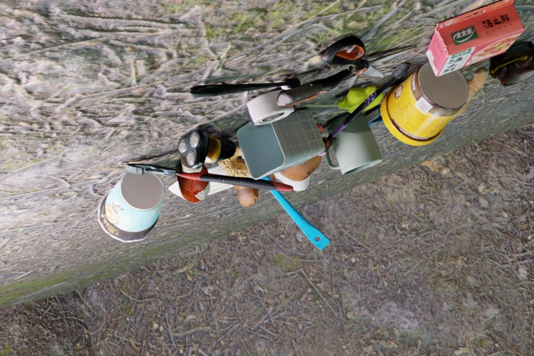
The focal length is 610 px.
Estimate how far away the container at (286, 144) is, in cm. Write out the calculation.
Edges: (243, 157), (321, 131)
True size parallel to the image plane ≈ 13.6 cm
Size in the image = √((321 − 243)² + (157 − 131)²) = 82 px
Depth = focal length × true size ÷ size in the image = 610 × 13.6 ÷ 82 = 101.2 cm
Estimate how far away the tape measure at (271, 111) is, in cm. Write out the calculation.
Edges: (252, 122), (294, 107)
True size parallel to the image plane ≈ 6.4 cm
Size in the image = √((294 − 252)² + (122 − 107)²) = 45 px
Depth = focal length × true size ÷ size in the image = 610 × 6.4 ÷ 45 = 86.8 cm
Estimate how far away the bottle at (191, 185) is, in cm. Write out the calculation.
Edges: (184, 172), (194, 203)
True size parallel to the image plane ≈ 5.9 cm
Size in the image = √((194 − 184)² + (203 − 172)²) = 33 px
Depth = focal length × true size ÷ size in the image = 610 × 5.9 ÷ 33 = 109.1 cm
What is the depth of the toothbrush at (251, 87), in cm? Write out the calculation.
Edges: (190, 91), (300, 82)
True size parallel to the image plane ≈ 14.1 cm
Size in the image = √((300 − 190)² + (91 − 82)²) = 110 px
Depth = focal length × true size ÷ size in the image = 610 × 14.1 ÷ 110 = 78.2 cm
